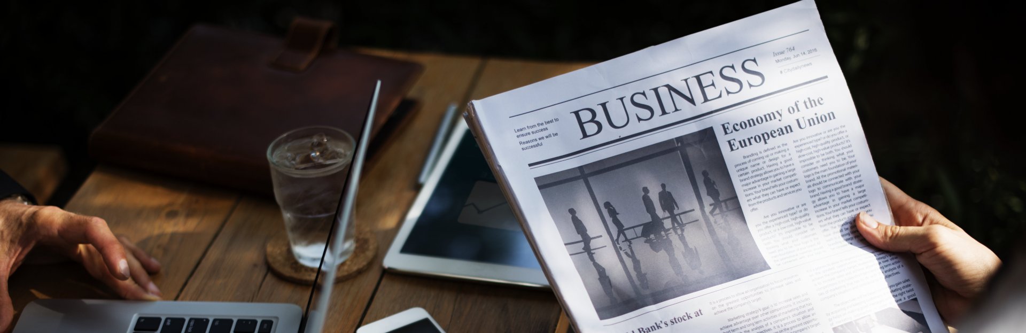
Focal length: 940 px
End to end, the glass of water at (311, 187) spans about 11.9 cm.
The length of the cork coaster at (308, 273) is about 9.7 cm.
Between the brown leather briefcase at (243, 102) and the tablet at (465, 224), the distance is 28.5 cm.
